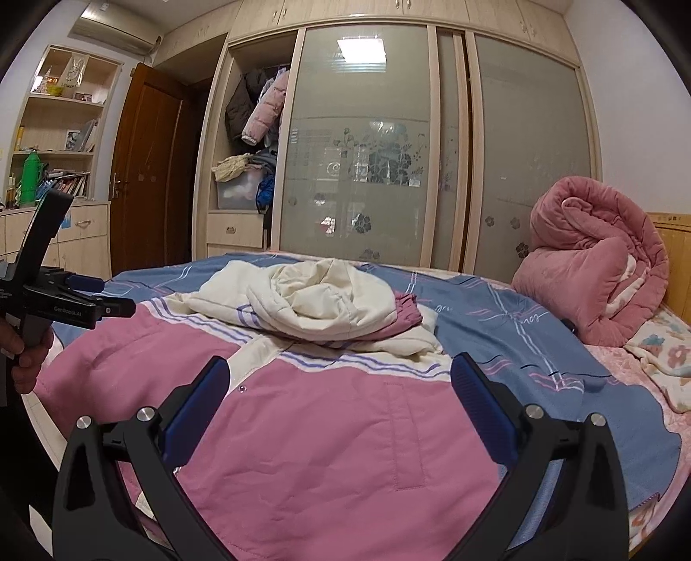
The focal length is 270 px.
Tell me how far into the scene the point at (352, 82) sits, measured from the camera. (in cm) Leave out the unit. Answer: 110.9
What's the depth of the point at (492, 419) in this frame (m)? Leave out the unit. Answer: 0.071
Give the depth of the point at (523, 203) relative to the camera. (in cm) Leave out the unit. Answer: 106.0
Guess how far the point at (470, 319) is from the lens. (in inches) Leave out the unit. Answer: 23.1
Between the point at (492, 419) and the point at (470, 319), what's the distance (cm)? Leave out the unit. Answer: 58.0
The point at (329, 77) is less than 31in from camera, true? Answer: no
